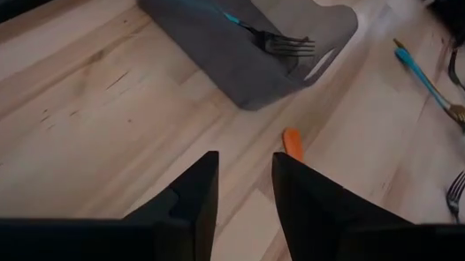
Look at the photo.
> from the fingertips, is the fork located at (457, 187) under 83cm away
yes
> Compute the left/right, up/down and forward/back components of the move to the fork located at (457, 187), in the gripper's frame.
right by 30.6cm, down by 16.4cm and forward by 23.4cm
